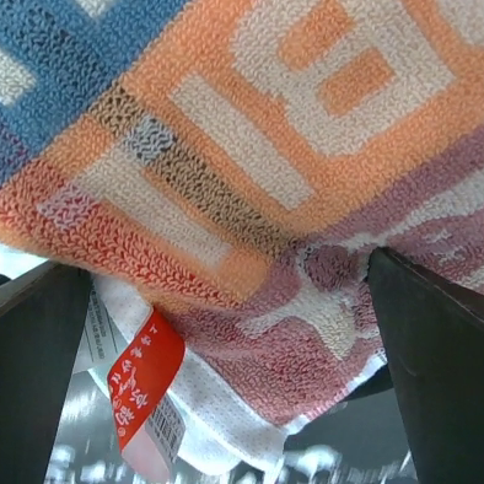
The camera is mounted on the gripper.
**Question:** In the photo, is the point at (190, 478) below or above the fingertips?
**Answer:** below

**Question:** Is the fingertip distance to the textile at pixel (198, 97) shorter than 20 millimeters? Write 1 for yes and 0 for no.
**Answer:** 0

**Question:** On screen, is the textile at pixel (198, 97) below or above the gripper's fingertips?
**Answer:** above

